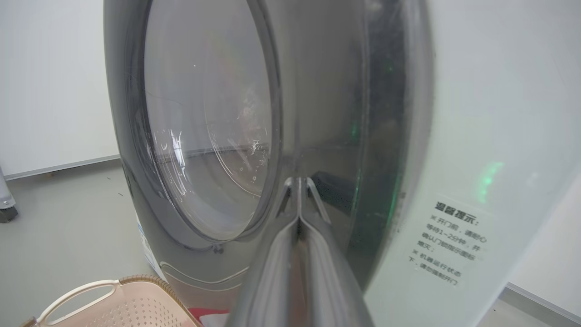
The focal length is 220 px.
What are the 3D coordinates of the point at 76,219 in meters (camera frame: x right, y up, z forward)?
(-0.690, -0.122, 0.701)

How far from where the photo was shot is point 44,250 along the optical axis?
0.56 meters

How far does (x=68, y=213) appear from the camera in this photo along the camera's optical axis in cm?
71.9

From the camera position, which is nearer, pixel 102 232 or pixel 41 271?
pixel 41 271

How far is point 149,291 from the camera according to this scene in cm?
36.6

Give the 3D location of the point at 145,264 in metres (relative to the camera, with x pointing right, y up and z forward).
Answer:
(-0.376, -0.215, 0.573)

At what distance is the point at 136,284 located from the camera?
0.36 metres

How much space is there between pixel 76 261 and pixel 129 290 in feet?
1.11

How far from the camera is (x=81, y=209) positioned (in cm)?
75.6

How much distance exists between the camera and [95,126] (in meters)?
0.84

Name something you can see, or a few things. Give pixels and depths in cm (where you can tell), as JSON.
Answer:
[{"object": "door", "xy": [204, 136]}, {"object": "basket", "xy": [136, 284], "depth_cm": 36.1}, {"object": "white washing machine", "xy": [476, 136]}]

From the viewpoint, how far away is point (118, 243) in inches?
24.75

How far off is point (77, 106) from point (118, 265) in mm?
635

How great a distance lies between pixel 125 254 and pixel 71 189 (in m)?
0.53

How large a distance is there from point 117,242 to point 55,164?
1.454 ft

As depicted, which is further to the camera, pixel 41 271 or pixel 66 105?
pixel 66 105

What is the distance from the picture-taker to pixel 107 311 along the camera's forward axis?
0.34m
